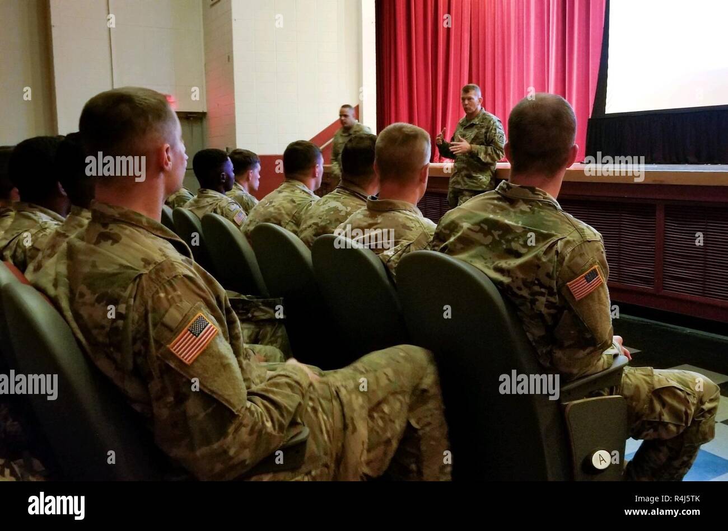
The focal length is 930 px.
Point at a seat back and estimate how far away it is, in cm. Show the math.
Position in the image: (480, 369)
Endpoints: (423, 251), (534, 478)
Size in the image = √((534 - 423)² + (478 - 251)²) = 253 px
Physical size ≈ 60.8 cm
Depth = focal length × physical size / size in the image = 930 × 60.8 / 253 = 223.5 cm
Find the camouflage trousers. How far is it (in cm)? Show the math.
Position in the image: (376, 421)
Endpoints: (250, 479), (439, 390)
Size in the image = √((439 - 250)² + (479 - 390)²) = 209 px
Physical size ≈ 49.7 cm
Depth = focal length × physical size / size in the image = 930 × 49.7 / 209 = 221.2 cm
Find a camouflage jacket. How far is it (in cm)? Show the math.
Position in the image: (172, 343)
Endpoints: (77, 234), (266, 455)
Size in the image = √((266 - 77)² + (455 - 234)²) = 291 px
Physical size ≈ 60.6 cm
Depth = focal length × physical size / size in the image = 930 × 60.6 / 291 = 193.7 cm
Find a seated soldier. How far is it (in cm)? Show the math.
Position in the image: (211, 341)
Endpoints: (80, 128), (447, 477)
Size in the image = √((447 - 80)² + (477 - 128)²) = 506 px
Physical size ≈ 110.0 cm
Depth = focal length × physical size / size in the image = 930 × 110.0 / 506 = 202.2 cm
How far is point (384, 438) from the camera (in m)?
2.208
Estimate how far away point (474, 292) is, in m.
2.160
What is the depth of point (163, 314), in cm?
191.6
